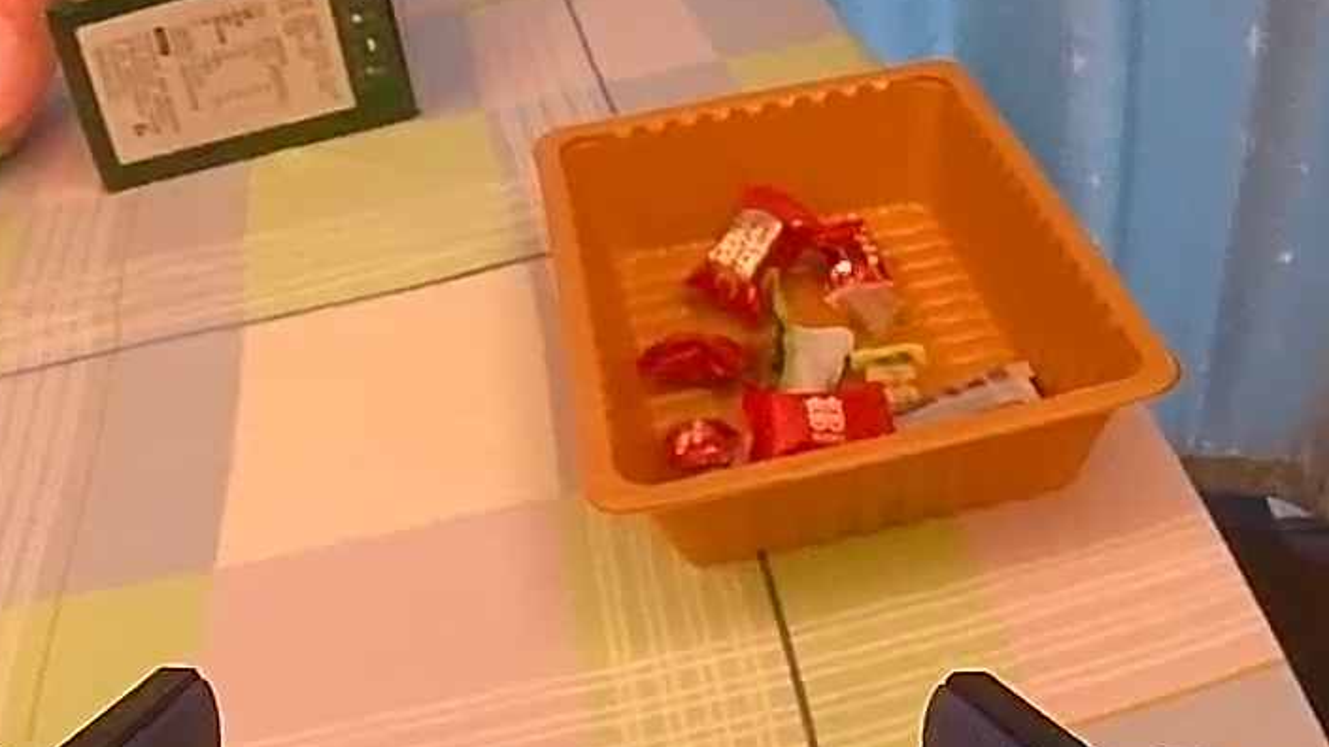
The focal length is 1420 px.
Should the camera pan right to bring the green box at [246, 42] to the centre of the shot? no
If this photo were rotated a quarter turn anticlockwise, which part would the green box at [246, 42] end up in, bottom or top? bottom
